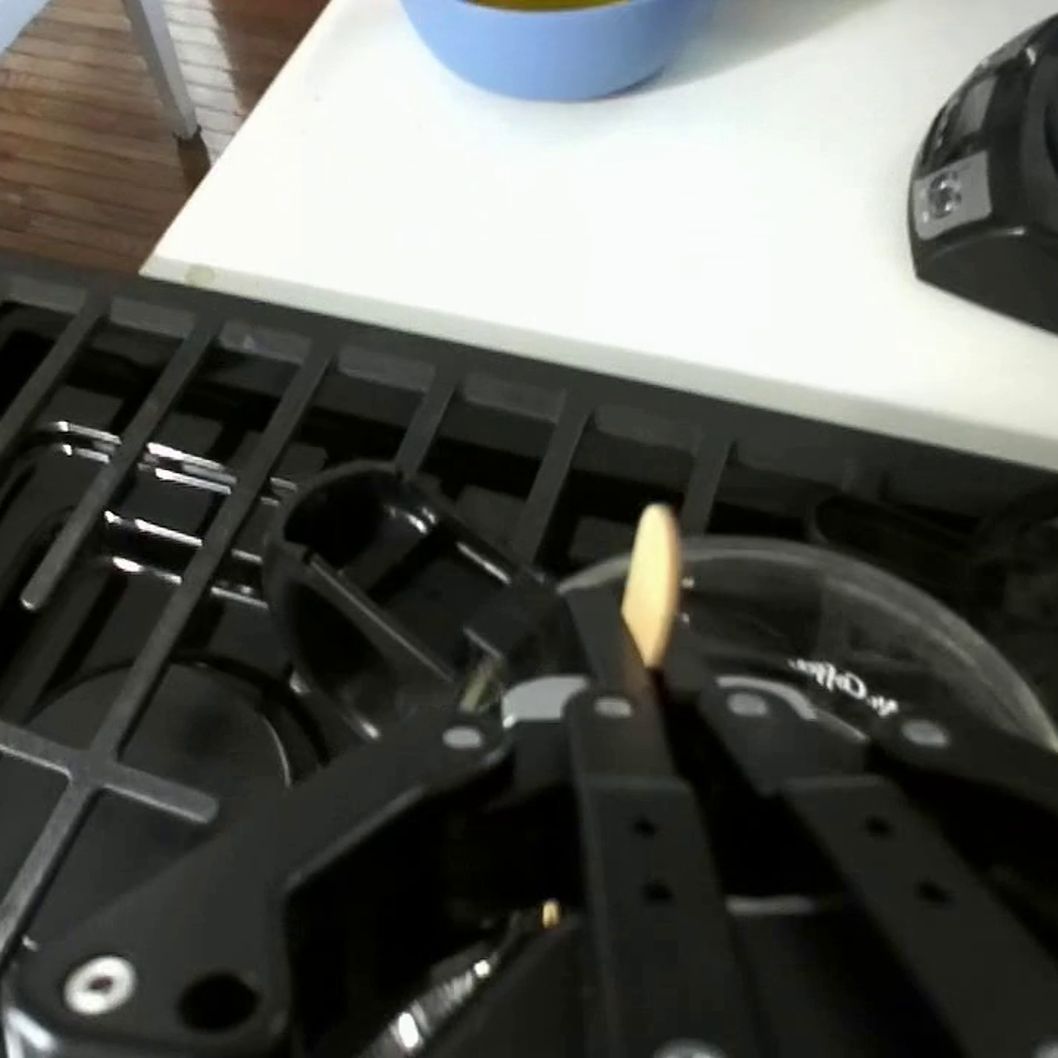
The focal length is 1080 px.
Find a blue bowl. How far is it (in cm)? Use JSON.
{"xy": [578, 53], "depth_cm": 48.4}
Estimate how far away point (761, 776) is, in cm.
11.1
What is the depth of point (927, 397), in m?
0.418
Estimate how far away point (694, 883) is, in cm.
9.0
